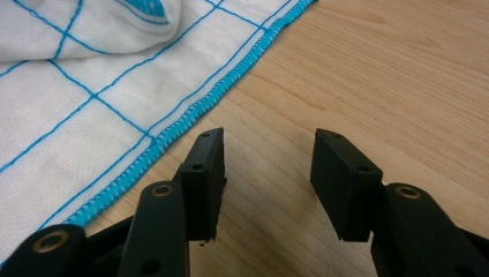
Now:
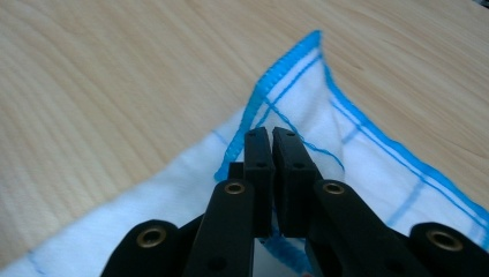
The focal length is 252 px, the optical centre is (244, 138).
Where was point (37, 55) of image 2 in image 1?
out of view
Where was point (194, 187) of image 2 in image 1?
out of view
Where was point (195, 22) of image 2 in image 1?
out of view
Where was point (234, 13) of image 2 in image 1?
out of view
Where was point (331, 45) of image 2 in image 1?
out of view
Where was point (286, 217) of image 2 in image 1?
on the gripper
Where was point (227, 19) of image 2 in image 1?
out of view
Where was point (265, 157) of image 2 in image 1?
on the gripper
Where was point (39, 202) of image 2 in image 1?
out of view
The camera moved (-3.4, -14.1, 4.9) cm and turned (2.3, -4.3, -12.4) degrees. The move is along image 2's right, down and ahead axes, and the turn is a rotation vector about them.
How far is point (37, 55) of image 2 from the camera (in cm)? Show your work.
Same point in image 1: out of view, so can't triangulate
Estimated depth ≈ 16.3 cm
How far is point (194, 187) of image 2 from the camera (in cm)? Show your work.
Same point in image 1: out of view, so can't triangulate
Estimated depth ≈ 11.5 cm
